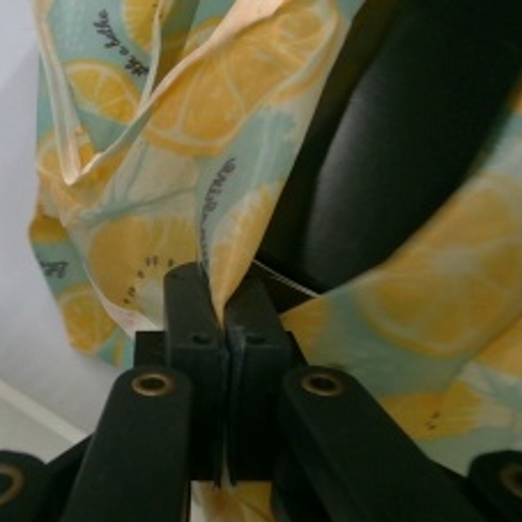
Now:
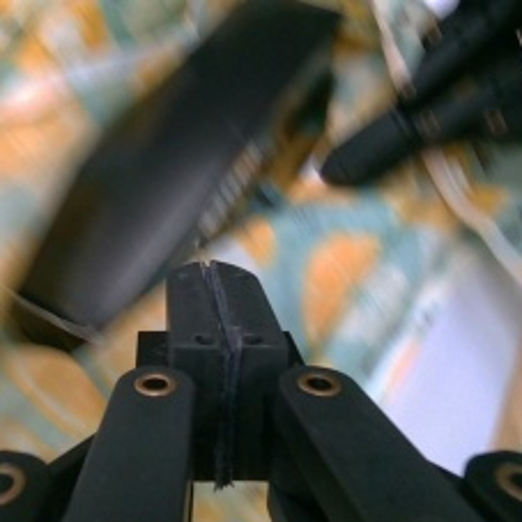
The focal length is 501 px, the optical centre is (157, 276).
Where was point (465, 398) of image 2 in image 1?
out of view
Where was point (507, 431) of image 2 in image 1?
out of view
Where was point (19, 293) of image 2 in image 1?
[271, 253]
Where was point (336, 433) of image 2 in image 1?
on the gripper
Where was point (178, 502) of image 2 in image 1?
on the gripper
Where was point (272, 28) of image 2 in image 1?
out of view
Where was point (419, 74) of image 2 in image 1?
out of view
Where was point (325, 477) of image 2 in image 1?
on the gripper
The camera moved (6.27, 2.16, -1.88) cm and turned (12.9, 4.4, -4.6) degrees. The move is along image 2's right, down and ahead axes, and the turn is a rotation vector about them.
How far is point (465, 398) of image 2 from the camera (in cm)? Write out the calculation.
In image 1: out of view, so can't triangulate
Depth by eye ≈ 18.6 cm
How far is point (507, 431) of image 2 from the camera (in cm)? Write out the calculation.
In image 1: out of view, so can't triangulate
Depth by eye ≈ 18.0 cm
